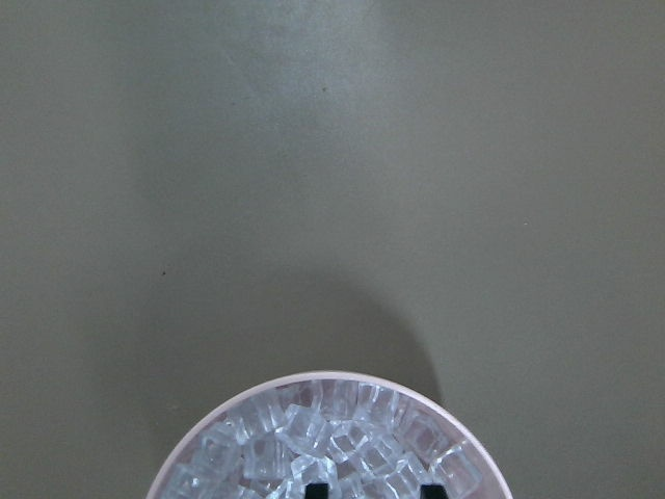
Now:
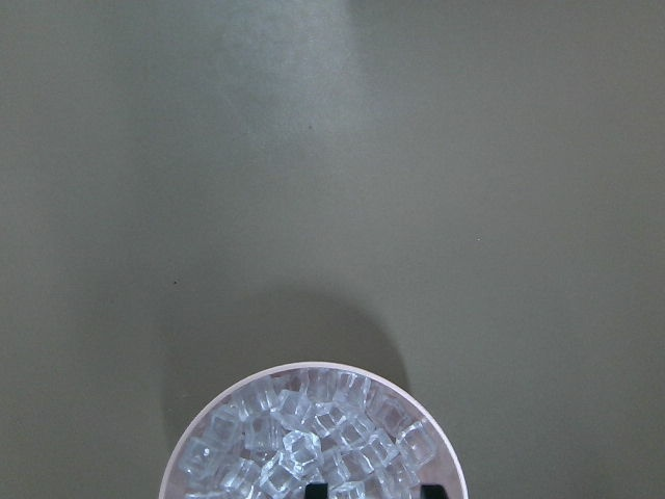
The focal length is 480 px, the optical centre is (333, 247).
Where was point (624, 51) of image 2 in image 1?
out of view
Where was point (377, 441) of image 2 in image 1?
[407, 468]
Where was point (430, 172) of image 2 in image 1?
[467, 142]
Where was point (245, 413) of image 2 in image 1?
[244, 434]
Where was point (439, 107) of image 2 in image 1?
[477, 66]
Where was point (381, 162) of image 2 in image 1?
[409, 131]
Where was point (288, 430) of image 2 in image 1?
[297, 454]
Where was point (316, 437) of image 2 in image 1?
[331, 462]
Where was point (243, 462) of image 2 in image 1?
[243, 490]
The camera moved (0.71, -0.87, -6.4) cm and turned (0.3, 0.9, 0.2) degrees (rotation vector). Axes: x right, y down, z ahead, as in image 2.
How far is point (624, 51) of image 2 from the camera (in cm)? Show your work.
In image 1: out of view, so can't triangulate
Depth ≈ 41.6 cm
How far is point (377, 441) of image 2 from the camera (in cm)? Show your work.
In image 1: (407, 468)
Lens distortion: small
With the camera's turn undone = (407, 468) rotated by (-0.3, -0.9, -0.2) degrees = (400, 470)
Shift in y = 470 − 441 = 29 px
Pixels from centre = 470 − 247 = 223 px
Depth = (focal length × move down − pixels from centre × move ahead) ÷ shift = (480 × (-0.87) − 223 × (-6.4)) ÷ 29 = (-417.6 − (-1427.2)) ÷ 29 = 1009.6 ÷ 29 = 34.8 cm
